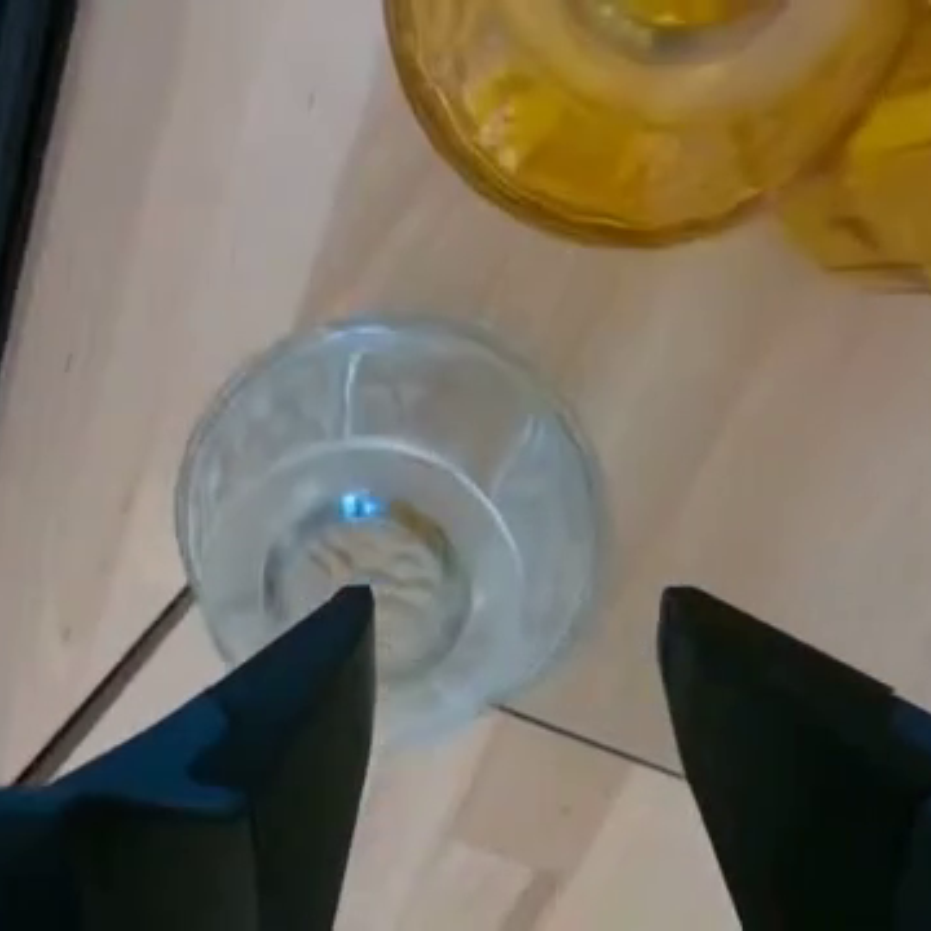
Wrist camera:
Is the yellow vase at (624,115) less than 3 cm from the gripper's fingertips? no
